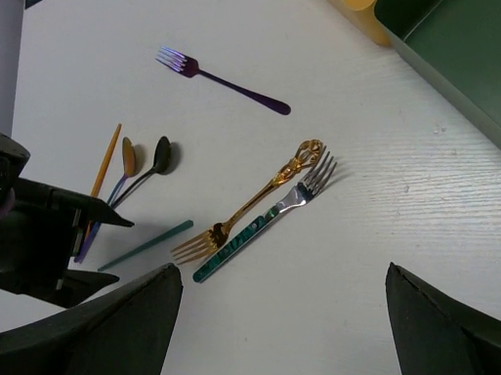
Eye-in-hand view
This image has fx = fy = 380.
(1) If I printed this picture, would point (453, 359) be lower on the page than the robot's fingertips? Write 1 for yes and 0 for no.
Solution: 1.
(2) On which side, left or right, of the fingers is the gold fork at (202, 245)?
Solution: Left.
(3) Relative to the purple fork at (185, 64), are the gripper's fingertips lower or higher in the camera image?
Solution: Lower.
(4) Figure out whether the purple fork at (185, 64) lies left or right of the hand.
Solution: Left.
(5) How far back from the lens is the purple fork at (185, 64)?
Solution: About 18.8 inches.
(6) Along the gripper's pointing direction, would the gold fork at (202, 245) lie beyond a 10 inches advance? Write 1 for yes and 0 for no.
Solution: 0
